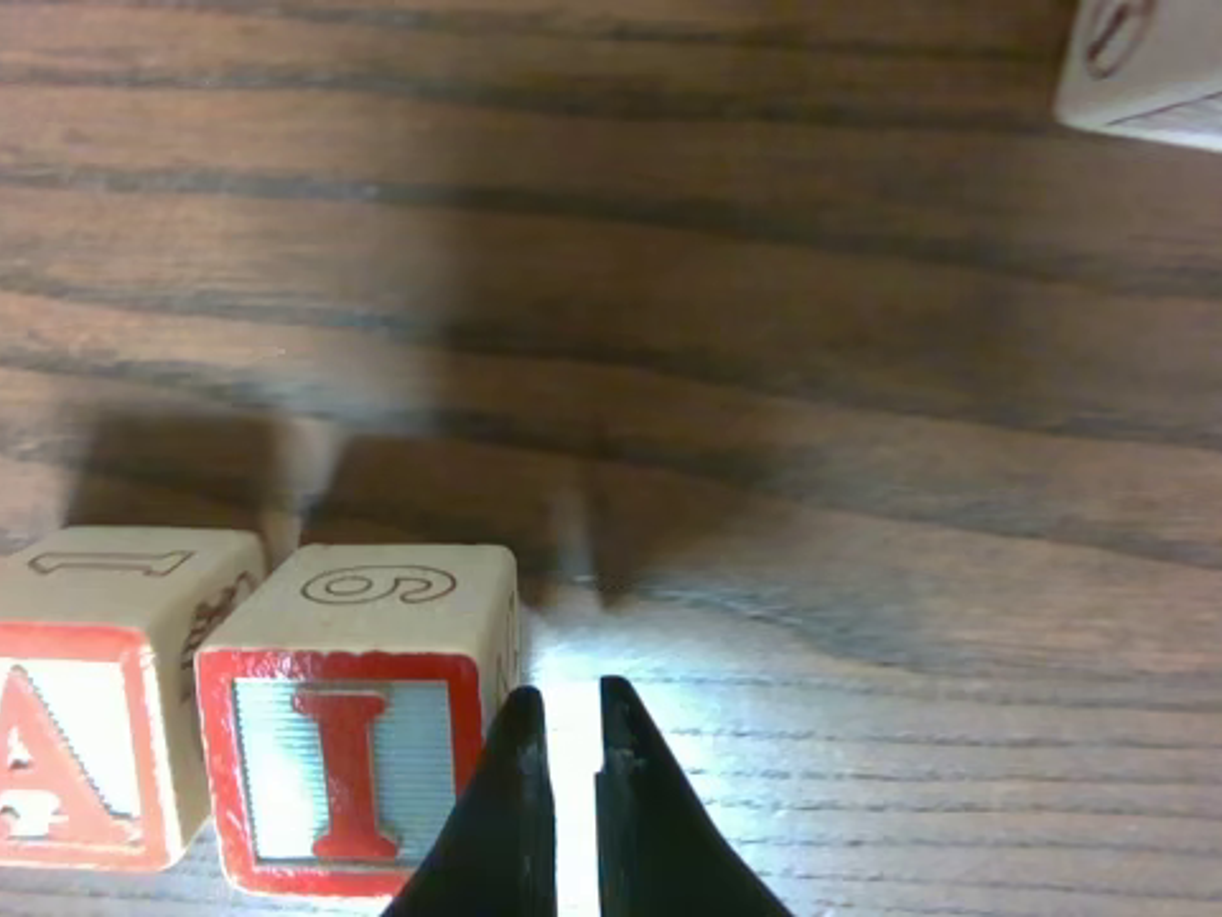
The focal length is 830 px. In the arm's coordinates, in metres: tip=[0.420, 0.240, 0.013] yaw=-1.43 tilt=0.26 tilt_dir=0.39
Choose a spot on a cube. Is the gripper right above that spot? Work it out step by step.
Cube: pixel (39, 663)
Where the gripper would land: (558, 684)
Offset right in the image ≈ -0.051 m
Offset up in the image ≈ 0.014 m
Image right, in the arm's axes = (cos(yaw), sin(yaw)) = (cos(-1.43), sin(-1.43)) = (0.140, -0.990)
Image up, in the arm's axes = (-sin(yaw), cos(yaw)) = (0.990, 0.140)
Move = offset right × image right + offset up × image up = -0.051 × (0.140, -0.990) + 0.014 × (0.990, 0.140) = (0.007, 0.052) m
Target = tip + move = (0.420, 0.240) + (0.007, 0.052) = (0.427, 0.292) m
Length of the move = √(0.007² + 0.052²) = 0.052 m
Lined up (within 0.02 m)? 0.052 ≥ 0.02, so no
